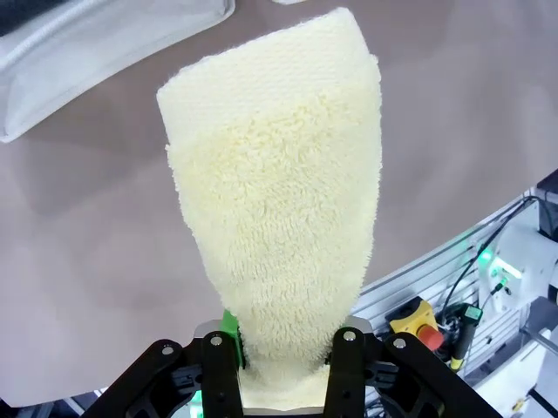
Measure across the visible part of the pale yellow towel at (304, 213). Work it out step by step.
Physical span ≈ 6.0 cm
Endpoints: (196, 242), (378, 194)
Span in the image = √((378 - 196)² + (242 - 194)²) = 188 px
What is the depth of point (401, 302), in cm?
55.5
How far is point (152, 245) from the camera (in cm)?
29.8
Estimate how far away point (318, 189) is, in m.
0.086
